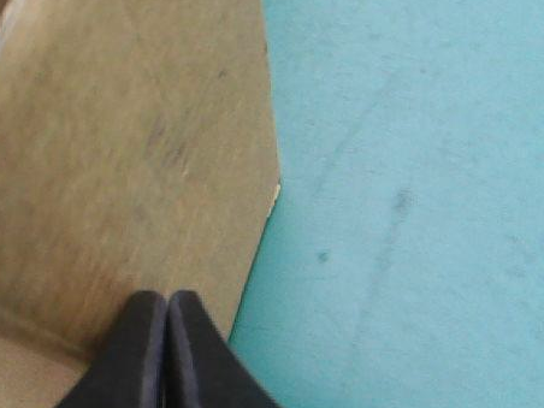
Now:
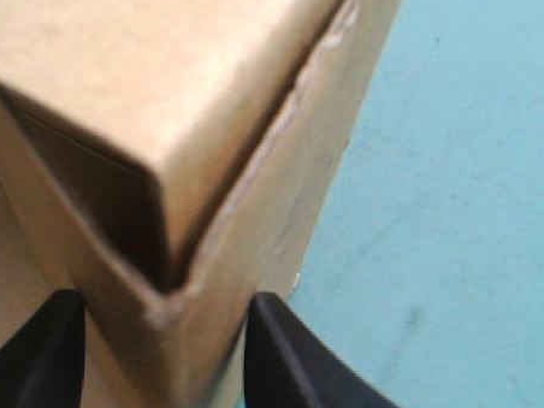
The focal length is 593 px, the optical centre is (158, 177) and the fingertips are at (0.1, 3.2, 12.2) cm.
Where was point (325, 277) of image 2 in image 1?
[306, 182]
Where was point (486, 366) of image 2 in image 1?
[482, 231]
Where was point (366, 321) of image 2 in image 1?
[354, 216]
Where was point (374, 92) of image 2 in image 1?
out of view
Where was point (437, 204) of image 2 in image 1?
[407, 82]
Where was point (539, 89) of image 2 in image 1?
out of view
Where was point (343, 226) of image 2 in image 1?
[316, 128]
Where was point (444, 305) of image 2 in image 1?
[430, 181]
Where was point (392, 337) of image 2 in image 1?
[383, 225]
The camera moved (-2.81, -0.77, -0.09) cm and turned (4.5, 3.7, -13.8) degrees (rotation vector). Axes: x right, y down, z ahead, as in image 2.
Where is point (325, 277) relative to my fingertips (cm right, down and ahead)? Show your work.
Same point in image 1: (306, 182)
Lens distortion: small
Corrected for the turn = (306, 182) rotated by (-4.5, -3.7, 13.8) degrees = (256, 258)
Parallax in x = 256 - 325 = -69 px
Pixels from centre = 256 - 158 = 98 px
Depth = (focal length × move right - pixels from centre × move ahead) / parallax = (593 × (-2.81) - 98 × (-0.09)) / (-69) = (-1666.33 - (-8.82)) / (-69) = -1657.51 / (-69) = 24.0 cm
Right of the camera = (x - centre x) × depth / focal length = (325 - 158) × 24.0 / 593 = 6.8 cm
Down from the camera = (y - centre y) × depth / focal length = (277 - 177) × 24.0 / 593 = 4.0 cm
Offset = (right, down, depth) - fingertips = (6.8, 4.0, 24.0) - (0.1, 3.2, 12.2) = (6.7, 0.8, 11.8) cm
Would closing now pinch that exact spot? no
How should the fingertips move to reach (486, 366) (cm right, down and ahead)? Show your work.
Same point in image 1: (482, 231)
Lens distortion: small
Corrected for the turn = (482, 231) rotated by (-4.5, -3.7, 13.8) degrees = (412, 346)
Parallax in x = 412 - 486 = -74 px
Pixels from centre = 412 - 158 = 254 px
Depth = (focal length × move right - pixels from centre × move ahead) / parallax = (593 × (-2.81) - 254 × (-0.09)) / (-74) = (-1666.33 - (-22.86)) / (-74) = -1643.47 / (-74) = 22.2 cm
Right of the camera ≈ 12.1 cm
Down from the camera ≈ 7.0 cm
Offset = (right, down, depth) - fingertips = (12.1, 7.0, 22.2) - (0.1, 3.2, 12.2) = (12.0, 3.8, 10.0) cm
Would closing now pinch that exact spot? no
